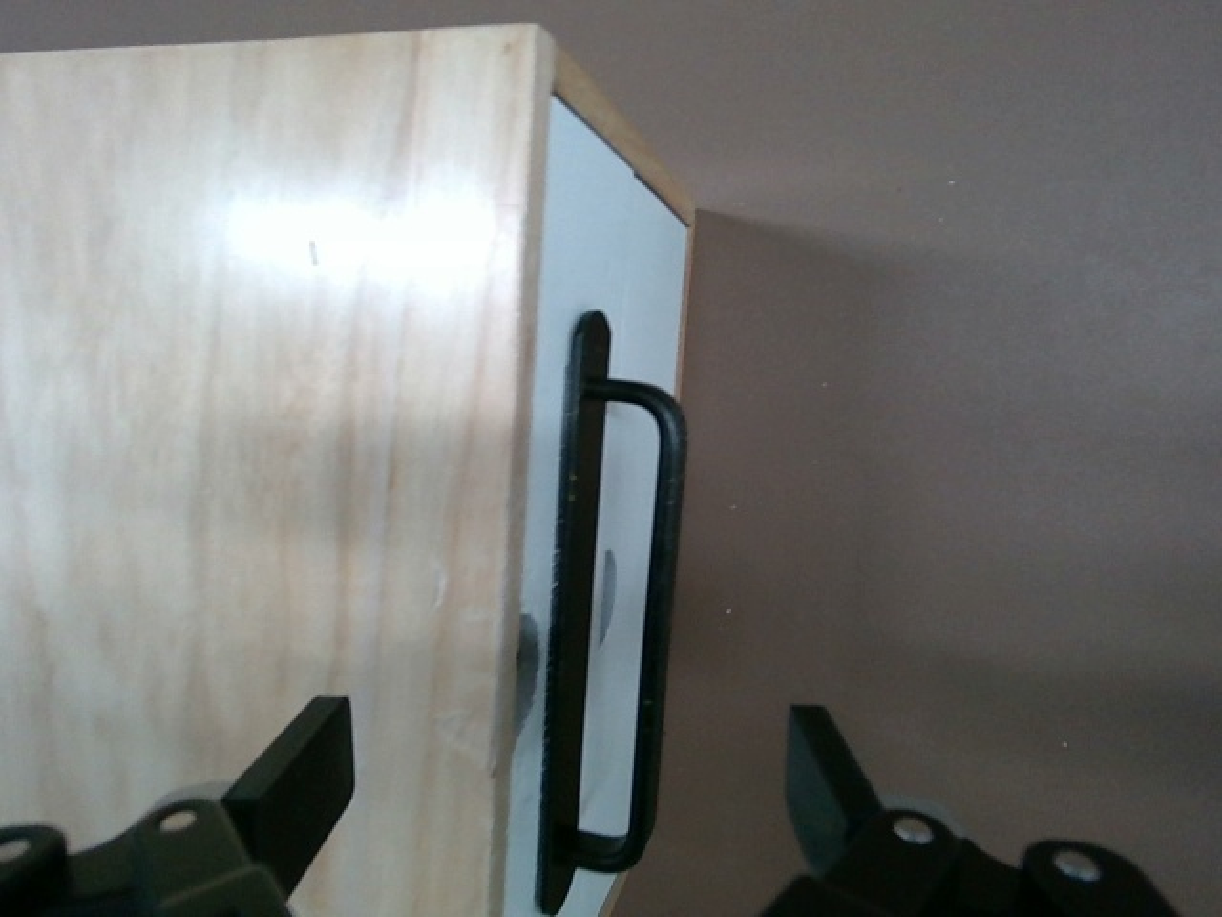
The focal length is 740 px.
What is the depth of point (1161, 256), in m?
0.32
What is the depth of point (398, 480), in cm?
19.8
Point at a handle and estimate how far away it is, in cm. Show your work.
Position in the image: (569, 849)
Endpoints: (597, 869), (628, 383)
Span in the image = sqrt((628 - 597)**2 + (869 - 383)**2) = 487 px
Actual span ~ 15.8 cm
Depth = focal length * actual span / span in the image = 740 * 15.8 / 487 = 24.0 cm
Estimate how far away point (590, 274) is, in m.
0.23
